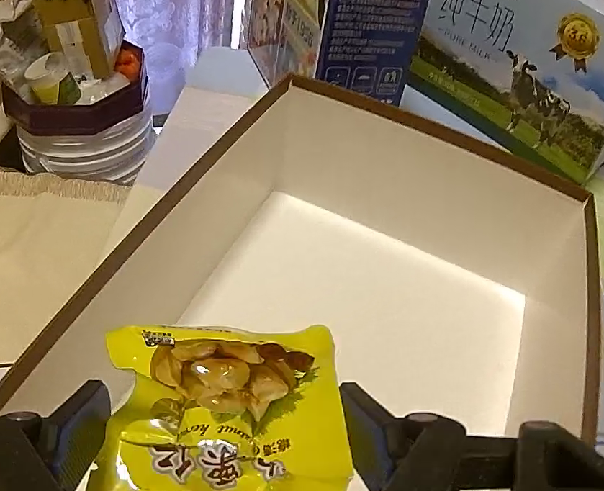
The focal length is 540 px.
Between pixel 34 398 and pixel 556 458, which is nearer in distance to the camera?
pixel 556 458

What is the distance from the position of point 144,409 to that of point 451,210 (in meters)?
0.324

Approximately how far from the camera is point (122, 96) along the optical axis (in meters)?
0.967

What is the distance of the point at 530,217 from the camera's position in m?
0.384

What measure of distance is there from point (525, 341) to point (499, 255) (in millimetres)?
73

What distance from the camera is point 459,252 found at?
431 millimetres

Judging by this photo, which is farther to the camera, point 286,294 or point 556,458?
point 286,294

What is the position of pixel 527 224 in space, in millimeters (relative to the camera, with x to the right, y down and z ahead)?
(175, -16, 389)

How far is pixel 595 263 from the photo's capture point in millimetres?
301

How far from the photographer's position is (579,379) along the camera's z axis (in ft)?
0.839

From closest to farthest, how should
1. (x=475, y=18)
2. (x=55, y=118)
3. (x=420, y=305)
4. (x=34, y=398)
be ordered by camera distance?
(x=34, y=398) < (x=420, y=305) < (x=475, y=18) < (x=55, y=118)

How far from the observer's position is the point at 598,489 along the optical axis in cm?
6.8

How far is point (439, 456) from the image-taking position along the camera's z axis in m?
0.091

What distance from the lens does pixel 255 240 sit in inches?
16.71

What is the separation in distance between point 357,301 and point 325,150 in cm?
12.0

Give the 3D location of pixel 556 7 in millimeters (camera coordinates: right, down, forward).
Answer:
(265, -238, 464)

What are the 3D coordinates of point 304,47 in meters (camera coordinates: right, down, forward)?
(0.006, -0.177, 0.462)

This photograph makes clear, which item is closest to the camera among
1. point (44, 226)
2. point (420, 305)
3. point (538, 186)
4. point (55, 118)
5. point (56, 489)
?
point (56, 489)

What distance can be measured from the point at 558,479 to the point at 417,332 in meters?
0.309

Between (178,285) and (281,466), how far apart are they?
223 millimetres

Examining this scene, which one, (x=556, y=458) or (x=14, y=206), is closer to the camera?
(x=556, y=458)

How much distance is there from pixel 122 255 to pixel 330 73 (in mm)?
273

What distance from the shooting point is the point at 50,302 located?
2.192ft
